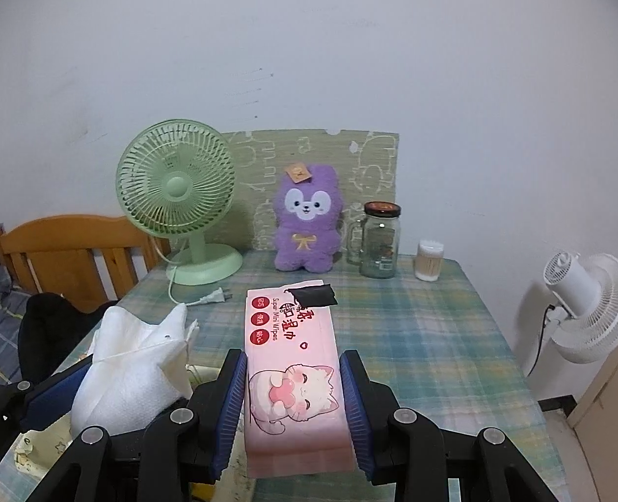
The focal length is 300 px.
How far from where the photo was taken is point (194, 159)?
0.46 m

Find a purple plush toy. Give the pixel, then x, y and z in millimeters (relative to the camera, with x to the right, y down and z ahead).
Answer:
(305, 224), at (-6, -51, 588)

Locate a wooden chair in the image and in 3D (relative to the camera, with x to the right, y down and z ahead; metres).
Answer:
(68,250), at (-0.762, -0.026, 0.744)

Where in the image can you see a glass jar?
(378, 239)

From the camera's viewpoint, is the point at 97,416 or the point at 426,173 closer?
the point at 97,416

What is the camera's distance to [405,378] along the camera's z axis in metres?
0.35

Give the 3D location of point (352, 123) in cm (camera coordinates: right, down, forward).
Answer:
(9.4, -27.0, 59.7)

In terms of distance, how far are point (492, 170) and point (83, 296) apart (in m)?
1.26

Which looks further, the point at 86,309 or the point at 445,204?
the point at 86,309

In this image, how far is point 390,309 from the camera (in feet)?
1.63

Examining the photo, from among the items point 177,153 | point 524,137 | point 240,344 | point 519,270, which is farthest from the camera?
point 519,270

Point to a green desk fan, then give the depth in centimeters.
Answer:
[177, 195], 46.1 centimeters

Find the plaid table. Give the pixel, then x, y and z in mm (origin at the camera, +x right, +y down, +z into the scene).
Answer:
[433,337], at (193, 129, 425)

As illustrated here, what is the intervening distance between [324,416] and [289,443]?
17 mm

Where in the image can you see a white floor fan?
(590, 303)

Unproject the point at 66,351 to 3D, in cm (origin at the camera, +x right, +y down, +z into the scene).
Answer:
(-69.0, 26.8, 62.0)

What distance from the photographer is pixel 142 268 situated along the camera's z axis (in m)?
0.78

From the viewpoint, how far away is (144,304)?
507 millimetres

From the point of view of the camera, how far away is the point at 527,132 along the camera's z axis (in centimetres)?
54.4

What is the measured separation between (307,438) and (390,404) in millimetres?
35

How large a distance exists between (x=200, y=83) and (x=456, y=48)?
1.870 ft

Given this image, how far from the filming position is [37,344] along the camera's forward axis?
0.56 metres

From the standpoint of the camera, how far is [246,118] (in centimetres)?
60.6
